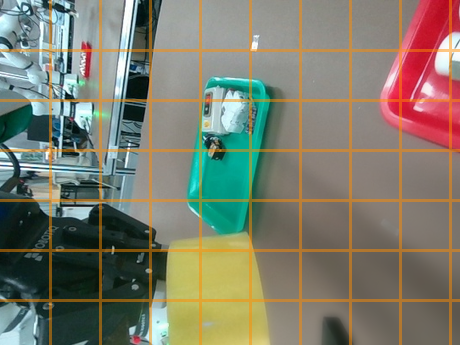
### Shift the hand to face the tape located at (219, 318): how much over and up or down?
0.4cm to the left / 0.8cm up.

